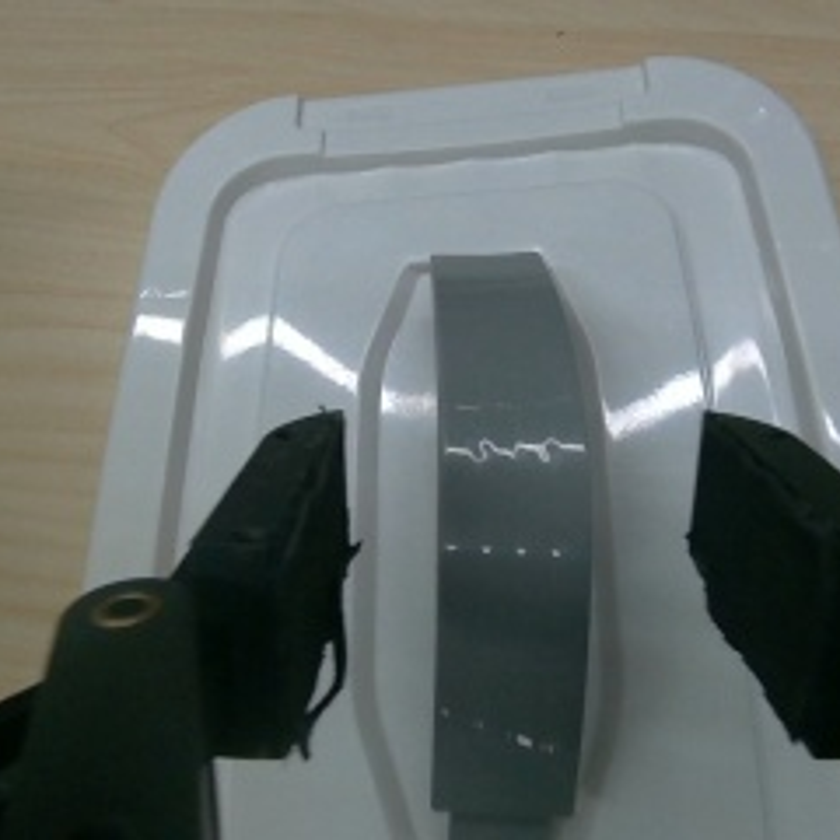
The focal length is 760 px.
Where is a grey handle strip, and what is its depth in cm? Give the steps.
Position in the image: (509, 383)
Opposite edges: (439, 546), (593, 546)
Size in the image = 593 - 439 = 154 px
Actual size ≈ 2.5 cm
Depth = focal length * actual size / size in the image = 760 * 2.5 / 154 = 12.3 cm
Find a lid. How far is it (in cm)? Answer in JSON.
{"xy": [243, 225], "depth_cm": 20.0}
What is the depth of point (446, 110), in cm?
20.4
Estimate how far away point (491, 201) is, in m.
0.195
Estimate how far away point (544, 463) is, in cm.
12.5
